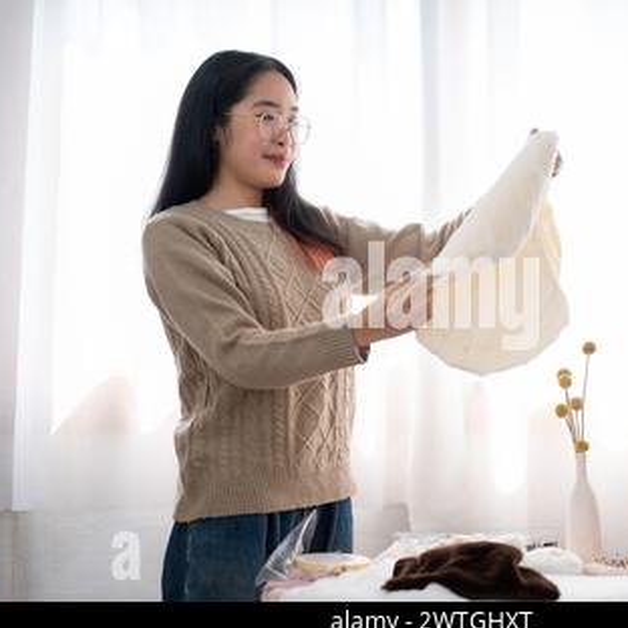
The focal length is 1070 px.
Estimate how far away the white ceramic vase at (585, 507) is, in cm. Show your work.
Edges: (585, 452), (585, 563)
Actual size: about 18.5 cm
Size in pixels = 563 - 452 = 111 px
Distance from the camera = focal length * actual size / size in pixels = 1070 * 18.5 / 111 = 178.3 cm
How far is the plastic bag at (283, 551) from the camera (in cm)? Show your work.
Edges: (312, 509), (261, 592)
Actual size: about 11.7 cm
Size in pixels = sqrt((312 - 261)^2 + (592 - 509)^2) = 97 px
Distance from the camera = focal length * actual size / size in pixels = 1070 * 11.7 / 97 = 129.1 cm
